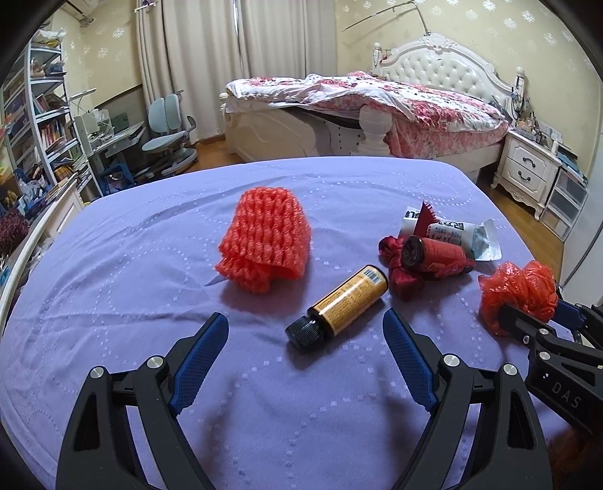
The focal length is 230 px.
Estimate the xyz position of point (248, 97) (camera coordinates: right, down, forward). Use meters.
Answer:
(-0.305, -0.875, 1.055)

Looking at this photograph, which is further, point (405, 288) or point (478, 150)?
point (478, 150)

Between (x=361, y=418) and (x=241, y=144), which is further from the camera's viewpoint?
(x=241, y=144)

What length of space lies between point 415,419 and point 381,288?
0.276ft

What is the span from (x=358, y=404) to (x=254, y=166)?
1.054ft

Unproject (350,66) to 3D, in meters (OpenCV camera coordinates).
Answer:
(0.675, -2.656, 2.433)

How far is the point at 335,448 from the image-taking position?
8.7 cm

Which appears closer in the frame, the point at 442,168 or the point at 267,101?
the point at 442,168

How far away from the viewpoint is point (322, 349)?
130mm

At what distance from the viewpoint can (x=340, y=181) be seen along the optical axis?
27.3cm

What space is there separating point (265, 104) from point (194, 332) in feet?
3.62

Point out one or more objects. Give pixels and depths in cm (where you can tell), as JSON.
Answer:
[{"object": "red can", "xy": [436, 255], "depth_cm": 13.1}, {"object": "black cap", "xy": [305, 333], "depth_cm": 12.1}, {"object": "white wrapper", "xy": [452, 230], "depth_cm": 16.2}, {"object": "desk chair", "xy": [170, 128], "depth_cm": 176.2}, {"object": "purple-covered table", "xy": [112, 285], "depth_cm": 17.3}, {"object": "orange foam net", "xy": [263, 245]}]

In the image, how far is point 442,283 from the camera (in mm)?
154

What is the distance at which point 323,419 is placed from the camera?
0.10 meters

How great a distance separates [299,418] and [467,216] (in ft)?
0.82

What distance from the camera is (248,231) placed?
0.14 m

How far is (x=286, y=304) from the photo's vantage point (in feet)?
0.51

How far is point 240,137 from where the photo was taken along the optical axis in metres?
1.68
